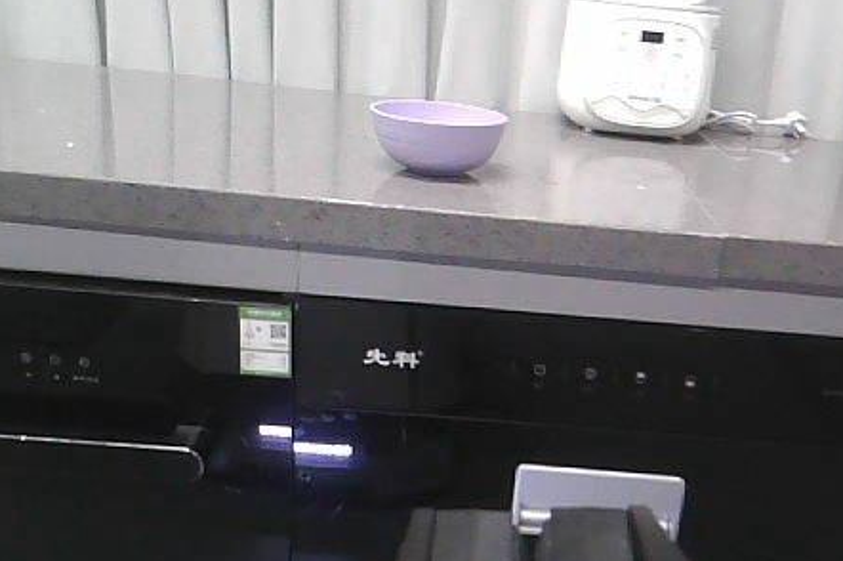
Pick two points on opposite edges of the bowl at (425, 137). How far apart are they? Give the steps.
Actual size: about 11.7 cm
Edge pixels: (378, 137), (500, 137)
Size in the image = 500 - 378 = 122 px
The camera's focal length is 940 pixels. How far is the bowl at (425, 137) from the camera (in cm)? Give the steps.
Depth = focal length * actual size / size in the image = 940 * 11.7 / 122 = 90.1 cm
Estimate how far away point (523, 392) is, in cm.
88.6
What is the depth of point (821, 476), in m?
0.925
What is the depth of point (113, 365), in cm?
85.6
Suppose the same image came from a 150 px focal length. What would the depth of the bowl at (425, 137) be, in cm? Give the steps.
Depth = focal length * actual size / size in the image = 150 * 11.7 / 122 = 14.4 cm
